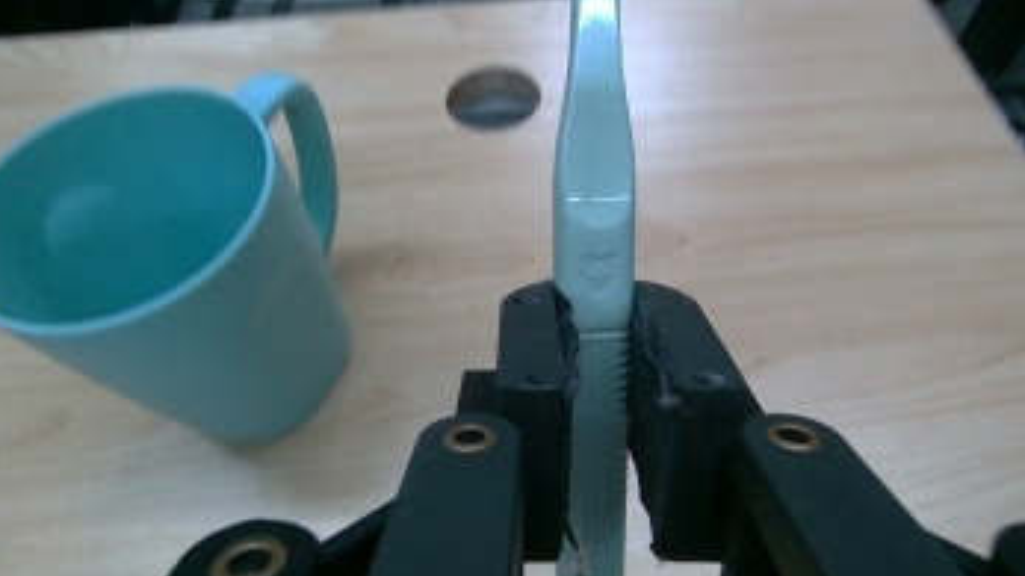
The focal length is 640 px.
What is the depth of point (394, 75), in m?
0.348
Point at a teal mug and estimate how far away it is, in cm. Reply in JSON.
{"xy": [140, 243], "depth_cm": 22.1}
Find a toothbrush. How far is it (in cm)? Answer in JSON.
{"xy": [592, 178], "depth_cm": 9.0}
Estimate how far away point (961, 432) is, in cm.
23.2
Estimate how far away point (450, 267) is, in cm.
27.9
